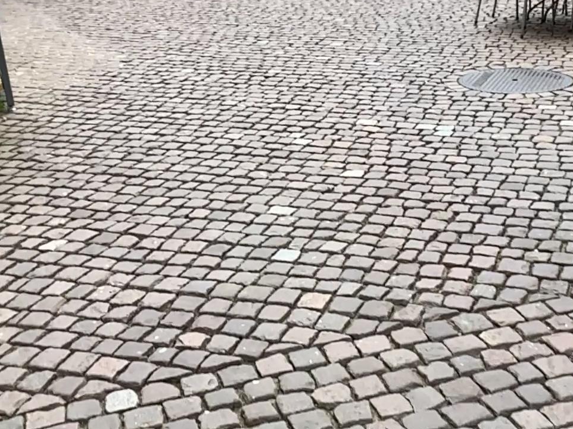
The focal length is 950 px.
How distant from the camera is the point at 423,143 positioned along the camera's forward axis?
479 centimetres

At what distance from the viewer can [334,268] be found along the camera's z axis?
134 inches

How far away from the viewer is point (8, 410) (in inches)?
107

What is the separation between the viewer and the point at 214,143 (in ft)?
16.4

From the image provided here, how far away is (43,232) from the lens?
395 cm

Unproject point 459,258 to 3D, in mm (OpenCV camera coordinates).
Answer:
(628, 162, 3417)

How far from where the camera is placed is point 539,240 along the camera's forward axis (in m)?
3.52

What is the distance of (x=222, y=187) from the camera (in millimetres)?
4312

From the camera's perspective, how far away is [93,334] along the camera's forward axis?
3.08 meters

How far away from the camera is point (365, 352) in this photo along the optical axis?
2837 millimetres

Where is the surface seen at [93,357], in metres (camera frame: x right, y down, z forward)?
(-0.59, 0.43, 2.95)
